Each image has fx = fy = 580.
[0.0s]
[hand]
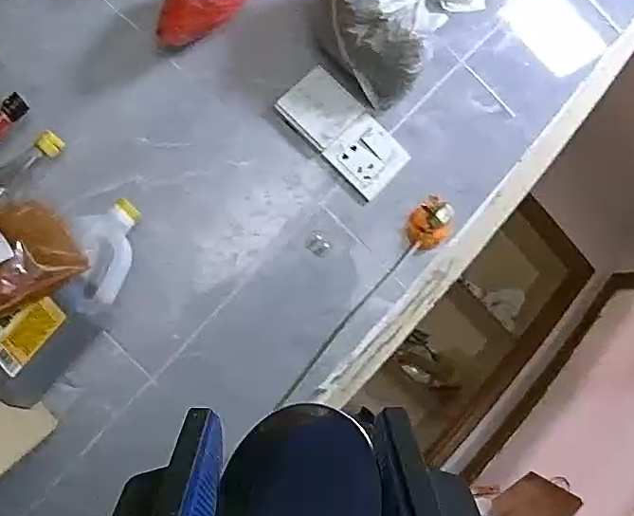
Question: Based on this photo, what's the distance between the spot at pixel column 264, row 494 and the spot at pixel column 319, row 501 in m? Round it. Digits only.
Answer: 0.01

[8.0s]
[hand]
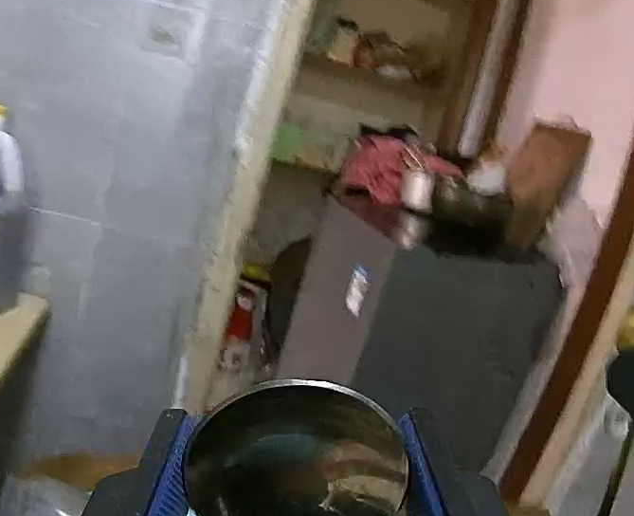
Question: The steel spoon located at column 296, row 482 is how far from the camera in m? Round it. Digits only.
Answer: 0.10

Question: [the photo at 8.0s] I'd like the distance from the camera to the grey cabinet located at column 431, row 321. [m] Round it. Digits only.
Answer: 1.27

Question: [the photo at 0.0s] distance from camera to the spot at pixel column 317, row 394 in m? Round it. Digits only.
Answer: 0.72

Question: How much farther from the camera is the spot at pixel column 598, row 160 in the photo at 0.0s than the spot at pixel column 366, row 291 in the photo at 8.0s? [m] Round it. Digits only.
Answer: 0.78

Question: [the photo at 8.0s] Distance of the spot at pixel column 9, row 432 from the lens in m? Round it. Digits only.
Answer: 0.78

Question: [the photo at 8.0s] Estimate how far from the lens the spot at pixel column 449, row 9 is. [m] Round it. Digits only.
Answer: 2.06

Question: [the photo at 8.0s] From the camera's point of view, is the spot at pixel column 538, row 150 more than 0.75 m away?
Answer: Yes.

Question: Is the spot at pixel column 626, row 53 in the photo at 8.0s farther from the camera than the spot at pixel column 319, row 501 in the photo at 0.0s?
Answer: Yes.

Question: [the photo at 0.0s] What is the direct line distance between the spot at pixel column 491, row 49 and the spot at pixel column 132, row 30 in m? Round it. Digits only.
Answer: 0.51

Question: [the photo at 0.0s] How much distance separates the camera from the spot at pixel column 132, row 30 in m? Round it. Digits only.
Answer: 0.69

